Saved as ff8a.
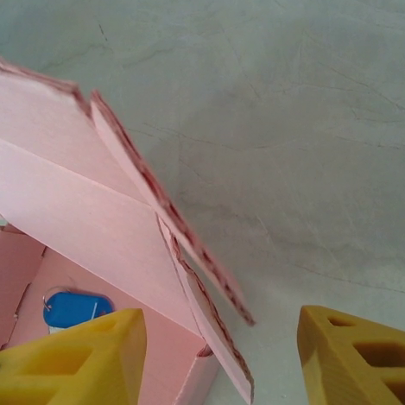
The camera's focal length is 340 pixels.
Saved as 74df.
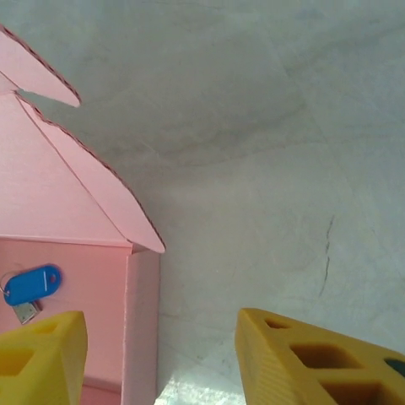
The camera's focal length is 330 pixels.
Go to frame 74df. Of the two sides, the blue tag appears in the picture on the left.
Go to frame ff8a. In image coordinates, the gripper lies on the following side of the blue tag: right.
